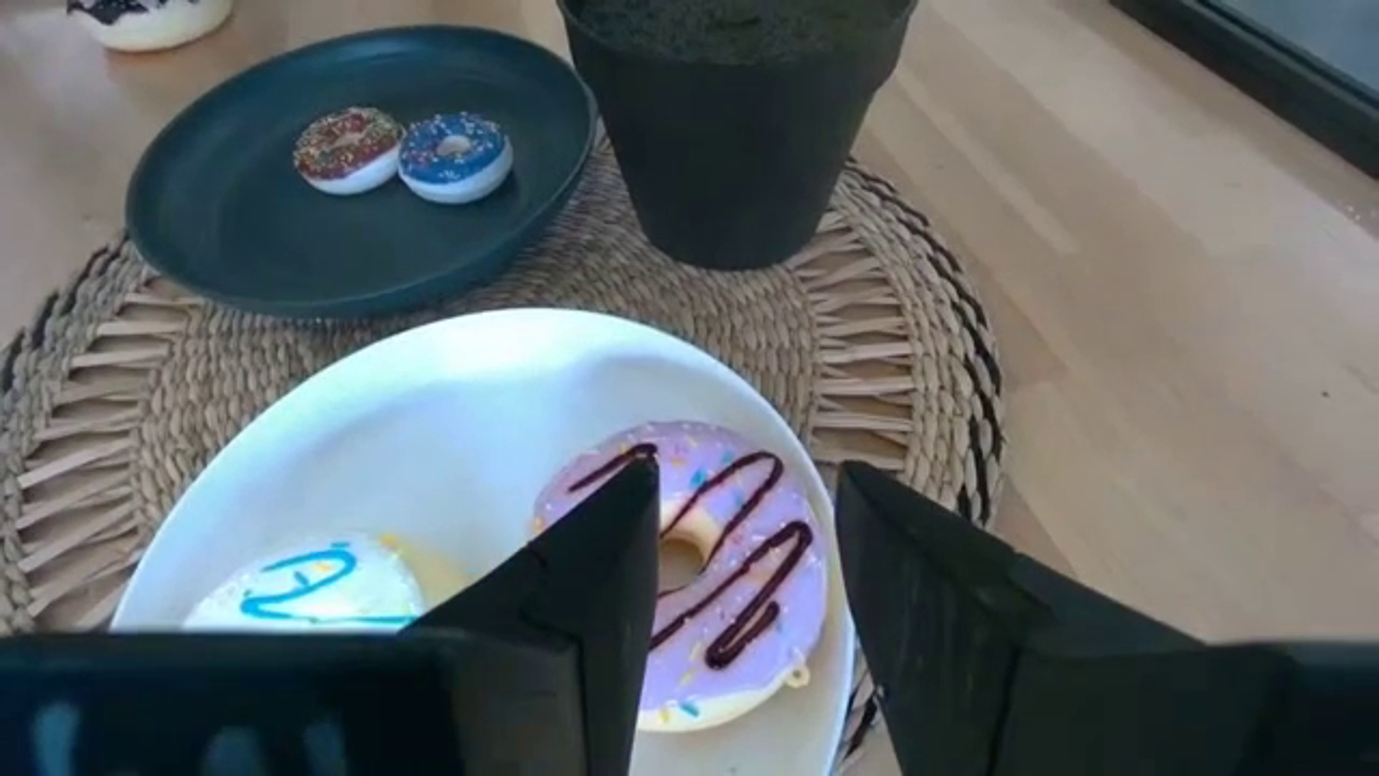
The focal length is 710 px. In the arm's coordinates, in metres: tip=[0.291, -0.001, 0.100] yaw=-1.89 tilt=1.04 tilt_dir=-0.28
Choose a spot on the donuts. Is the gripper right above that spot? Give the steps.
Donuts: at (690, 561)
Going straight down, the gripper lands at: (752, 659)
Gap right in the image ≈ -0.014 m
Gap up in the image ≈ 0.027 m
Image right, in the arm's axes = (cos(yaw), sin(yaw)) = (cos(-1.89), sin(-1.89)) = (-0.314, -0.949)
Image up, in the arm's axes = (-sin(yaw), cos(yaw)) = (0.949, -0.314)
Move = gap right × image right + gap up × image up = -0.014 × (-0.314, -0.949) + 0.027 × (0.949, -0.314) = (0.030, 0.005) m
New position = tip + move = (0.291, -0.001) + (0.030, 0.005) = (0.321, 0.004) m
Length of the move = √(0.030² + 0.005²) = 0.030 m
Lined up (within 0.02 m)? 0.030 ≥ 0.02, so no
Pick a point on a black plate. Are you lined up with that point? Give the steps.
Black plate: at (216, 205)
Going straight down, the gripper lands at: (752, 659)
Gap right in the image ≈ -0.220 m
Gap up in the image ≈ 0.194 m
Image right, in the arm's axes = (cos(yaw), sin(yaw)) = (cos(-1.89), sin(-1.89)) = (-0.314, -0.949)
Image up, in the arm's axes = (-sin(yaw), cos(yaw)) = (0.949, -0.314)
Move = gap right × image right + gap up × image up = -0.220 × (-0.314, -0.949) + 0.194 × (0.949, -0.314) = (0.253, 0.148) m
New position = tip + move = (0.291, -0.001) + (0.253, 0.148) = (0.544, 0.147) m
Length of the move = √(0.253² + 0.148²) = 0.293 m
Lined up (within 0.02 m)? 0.293 ≥ 0.02, so no
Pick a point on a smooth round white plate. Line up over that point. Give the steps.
Smooth round white plate: at (432, 421)
Going straight down, the gripper lands at: (752, 659)
Gap right in the image ≈ -0.105 m
Gap up in the image ≈ 0.088 m
Image right, in the arm's axes = (cos(yaw), sin(yaw)) = (cos(-1.89), sin(-1.89)) = (-0.314, -0.949)
Image up, in the arm's axes = (-sin(yaw), cos(yaw)) = (0.949, -0.314)
Move = gap right × image right + gap up × image up = -0.105 × (-0.314, -0.949) + 0.088 × (0.949, -0.314) = (0.116, 0.072) m
New position = tip + move = (0.291, -0.001) + (0.116, 0.072) = (0.407, 0.071) m
Length of the move = √(0.116² + 0.072²) = 0.137 m
Already lined up (within 0.02 m)? 0.137 ≥ 0.02, so no
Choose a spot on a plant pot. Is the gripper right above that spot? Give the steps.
Plant pot: at (733, 130)
Going straight down, the gripper lands at: (752, 659)
Gap right in the image ≈ 0.002 m
Gap up in the image ≈ 0.151 m
Image right, in the arm's axes = (cos(yaw), sin(yaw)) = (cos(-1.89), sin(-1.89)) = (-0.314, -0.949)
Image up, in the arm's axes = (-sin(yaw), cos(yaw)) = (0.949, -0.314)
Move = gap right × image right + gap up × image up = 0.002 × (-0.314, -0.949) + 0.151 × (0.949, -0.314) = (0.143, -0.049) m
New position = tip + move = (0.291, -0.001) + (0.143, -0.049) = (0.434, -0.050) m
Length of the move = √(0.143² + (-0.049)²) = 0.151 m
Lined up (within 0.02 m)? 0.151 ≥ 0.02, so no
